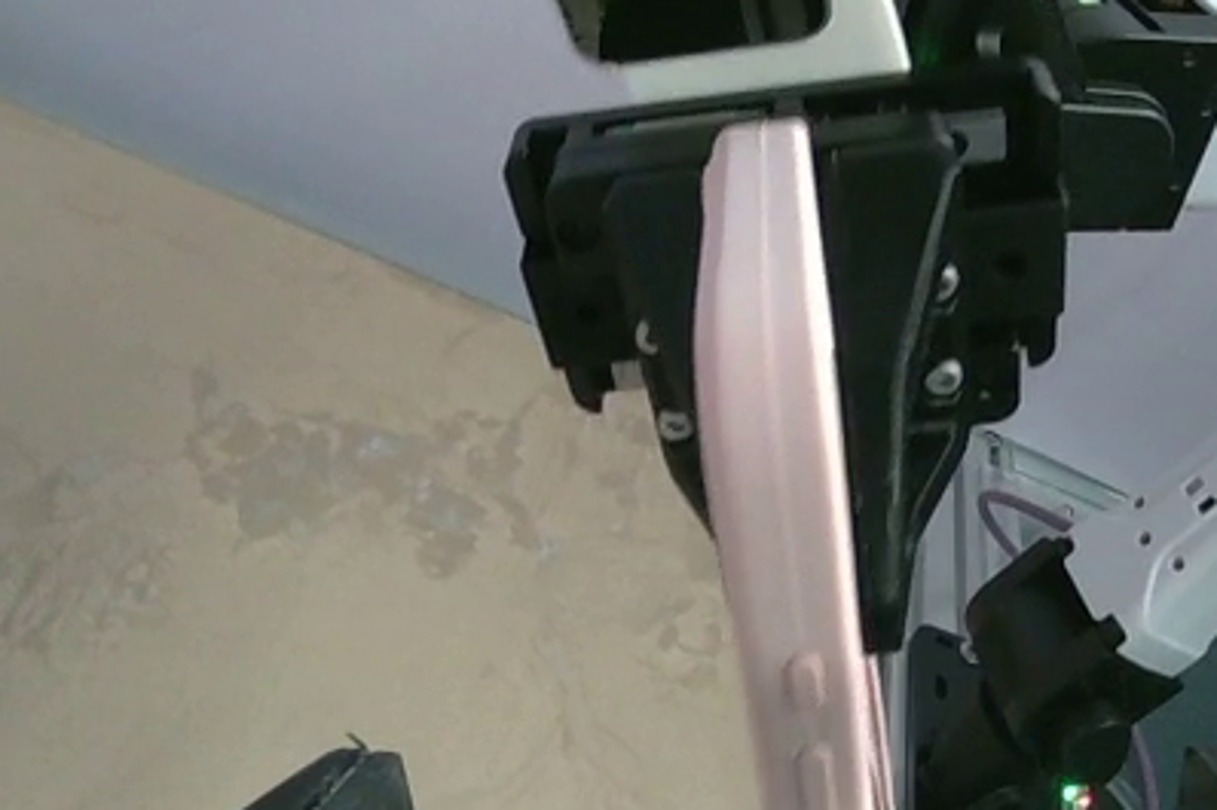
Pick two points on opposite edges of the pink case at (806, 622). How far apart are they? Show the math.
True size ≈ 1.2 cm
Edge pixels: (735, 631), (857, 616)
Apparent size = √((857 − 735)² + (631 − 616)²) = 123 px
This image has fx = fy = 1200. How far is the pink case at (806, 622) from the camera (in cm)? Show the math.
Distance from the camera = focal length × true size / apparent size = 1200 × 1.2 / 123 = 11.7 cm
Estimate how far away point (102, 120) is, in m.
0.781
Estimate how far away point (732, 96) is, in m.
0.215
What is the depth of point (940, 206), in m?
0.191
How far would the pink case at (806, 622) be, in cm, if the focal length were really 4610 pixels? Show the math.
Distance from the camera = focal length × true size / apparent size = 4610 × 1.2 / 123 = 45.0 cm
